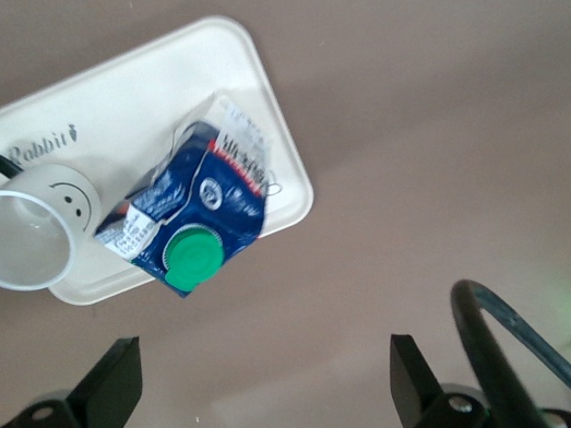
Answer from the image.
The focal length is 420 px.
Query: From the jaws, how far left or right is the tray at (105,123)?
1. 6.5 inches right 2. 6.5 inches left
Result: 2.
Query: From the jaws, how far left or right is the cup?
1. 10.3 inches right 2. 10.3 inches left
Result: 2.
Query: If the end effector travels 5.9 inches straight along where it's pointed, does it stop short of the cup?
1. Yes 2. No
Result: 1.
Query: How far in front of the tool tip does the tray sit along the gripper's pointing direction, ignoring sideways offset?
1. 6.9 inches 2. 9.9 inches
Result: 2.
Query: Relative to the claw's center line in the wrist camera, how far up or down is the tray?
1. 3.7 inches up 2. 3.7 inches down
Result: 1.
